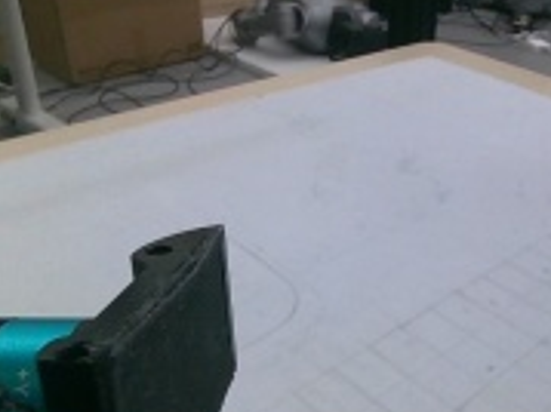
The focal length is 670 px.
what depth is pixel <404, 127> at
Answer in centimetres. 47.6 cm
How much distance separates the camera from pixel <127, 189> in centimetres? 40.1 cm
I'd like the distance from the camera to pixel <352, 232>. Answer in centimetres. 35.5 cm
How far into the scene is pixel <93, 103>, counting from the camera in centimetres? 231.6 cm
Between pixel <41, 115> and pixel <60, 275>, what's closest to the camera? pixel <60, 275>
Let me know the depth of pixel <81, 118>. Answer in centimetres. 219.7 cm
